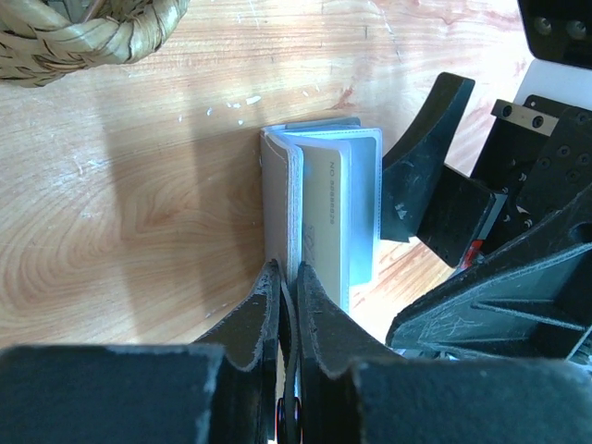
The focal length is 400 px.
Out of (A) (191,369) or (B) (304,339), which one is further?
(B) (304,339)

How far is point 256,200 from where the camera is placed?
0.202m

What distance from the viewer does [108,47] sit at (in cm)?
7.7

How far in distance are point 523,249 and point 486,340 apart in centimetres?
4.5

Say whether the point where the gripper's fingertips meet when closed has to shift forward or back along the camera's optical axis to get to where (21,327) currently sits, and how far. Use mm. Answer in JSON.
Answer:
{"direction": "back", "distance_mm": 18}

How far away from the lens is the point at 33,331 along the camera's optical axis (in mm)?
134

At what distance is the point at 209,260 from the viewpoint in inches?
7.29

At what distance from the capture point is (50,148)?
129mm

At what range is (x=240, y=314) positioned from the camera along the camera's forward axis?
3.74 inches

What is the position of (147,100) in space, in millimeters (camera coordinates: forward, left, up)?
(151, 56, 46)

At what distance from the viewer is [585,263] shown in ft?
0.526

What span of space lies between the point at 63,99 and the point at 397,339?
0.145 meters

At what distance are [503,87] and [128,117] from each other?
462mm

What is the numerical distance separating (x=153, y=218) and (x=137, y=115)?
0.040 m

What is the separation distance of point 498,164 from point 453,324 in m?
0.108

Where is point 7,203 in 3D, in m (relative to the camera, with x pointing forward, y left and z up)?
(0.123, 0.090, 0.006)

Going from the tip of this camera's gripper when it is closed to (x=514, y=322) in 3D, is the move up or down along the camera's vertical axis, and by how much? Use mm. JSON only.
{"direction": "down", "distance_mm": 24}

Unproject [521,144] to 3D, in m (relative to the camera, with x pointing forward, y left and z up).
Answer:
(0.212, -0.120, 0.041)

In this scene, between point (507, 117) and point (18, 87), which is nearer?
point (18, 87)

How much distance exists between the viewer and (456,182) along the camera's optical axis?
23.0 centimetres

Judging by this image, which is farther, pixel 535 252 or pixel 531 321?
pixel 531 321

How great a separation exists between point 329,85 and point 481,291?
0.140 meters

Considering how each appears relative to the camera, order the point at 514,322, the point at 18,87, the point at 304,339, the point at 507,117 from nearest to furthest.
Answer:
the point at 304,339
the point at 18,87
the point at 514,322
the point at 507,117

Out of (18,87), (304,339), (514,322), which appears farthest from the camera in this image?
(514,322)

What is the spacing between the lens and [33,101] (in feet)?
0.406

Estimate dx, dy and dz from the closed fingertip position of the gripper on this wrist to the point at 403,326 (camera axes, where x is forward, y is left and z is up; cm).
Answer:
(0.3, -4.3, -2.1)

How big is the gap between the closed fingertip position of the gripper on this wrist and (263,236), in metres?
0.063
